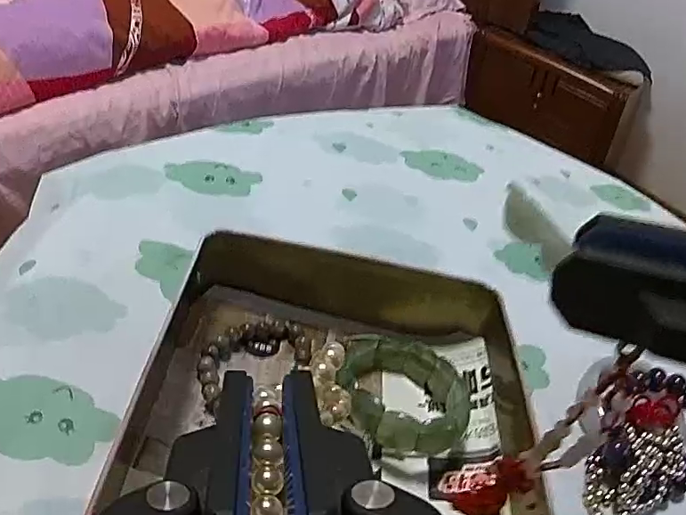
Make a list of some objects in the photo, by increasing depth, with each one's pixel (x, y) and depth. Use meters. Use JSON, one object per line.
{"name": "red tassel", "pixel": [511, 471], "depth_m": 0.183}
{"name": "green jade bracelet", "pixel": [398, 434], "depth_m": 0.201}
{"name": "wooden nightstand", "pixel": [517, 84], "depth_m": 1.494}

